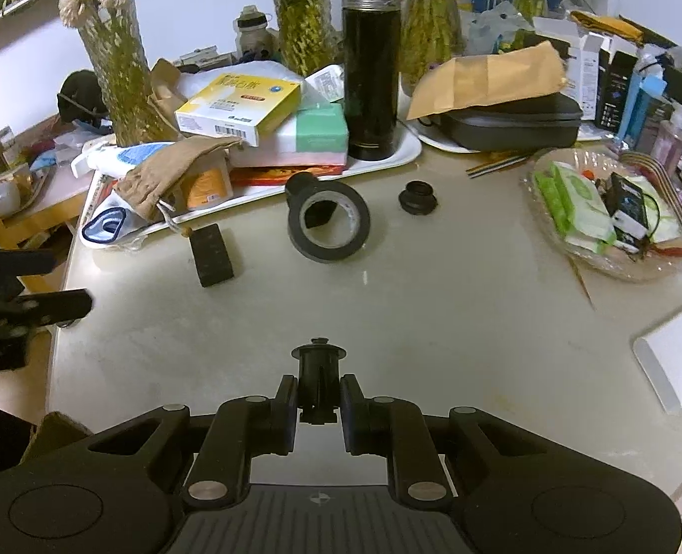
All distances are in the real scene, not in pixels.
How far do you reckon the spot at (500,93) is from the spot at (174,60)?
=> Estimated: 0.853 m.
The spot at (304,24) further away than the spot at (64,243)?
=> no
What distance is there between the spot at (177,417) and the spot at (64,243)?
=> They're about 0.887 m apart.
